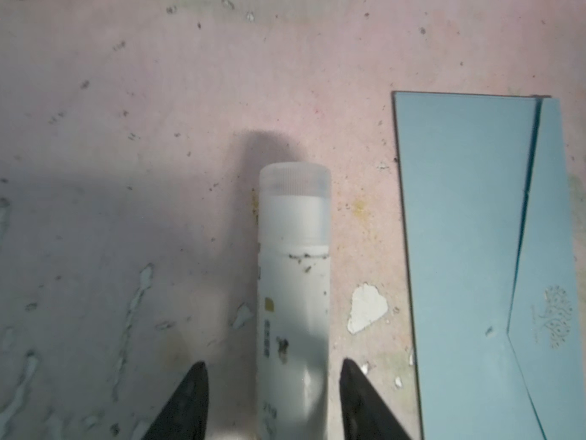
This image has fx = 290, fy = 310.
Input: Give the vertical distance between the gripper's pointing direction and the white plastic glue-stick tube located at <294, 282> in the hand-mounted camera view. (in mm) Return JSON. Positive means down.
Output: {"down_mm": -29}
Input: How far should the hand move laterally to line up with the white plastic glue-stick tube located at <294, 282>? (in mm) Return JSON. Count right as positive.
Output: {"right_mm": 8}
Input: the depth at the white plastic glue-stick tube located at <294, 282>? (in mm) Return JSON.
Output: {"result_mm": 88}
